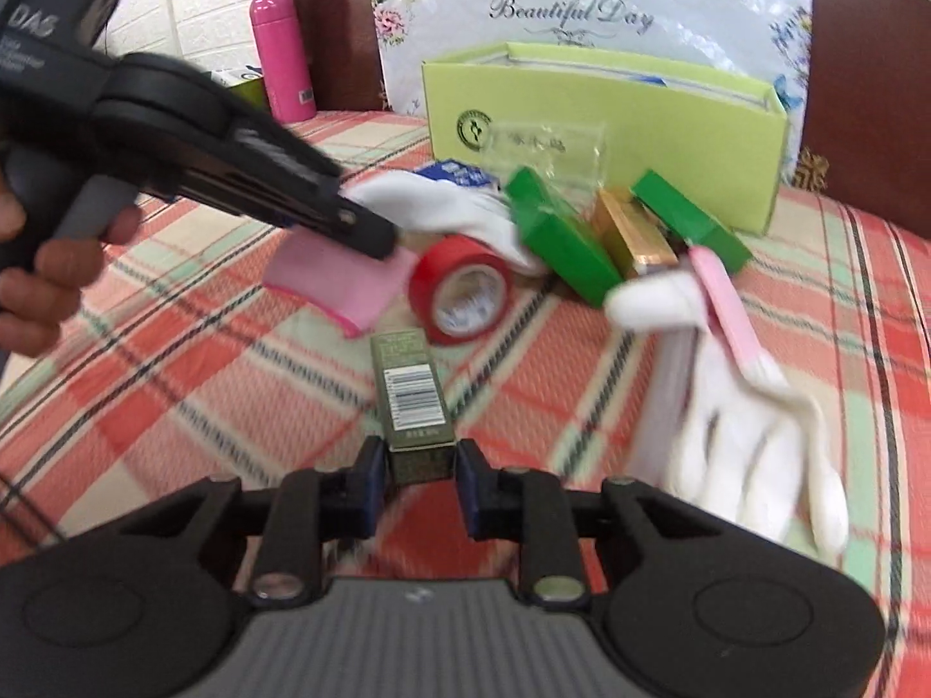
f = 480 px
For the small olive carton at x=410, y=402 to reach the pink bottle at x=275, y=21, which depth direction relative to the camera is needed: farther or closer? Answer: Farther.
Relative to the small olive carton at x=410, y=402, is the red tape roll at x=460, y=285 up or down in the image? Answer: Up.
Thinking about the pink bottle at x=275, y=21, would the red tape roll at x=460, y=285 need to go farther away from the camera or closer to the camera to end up in the same spot? Answer: Farther.
Reply with right or left: which side of the red tape roll at x=460, y=285 is the pink bottle at x=275, y=21 on in the image? Answer: Left.
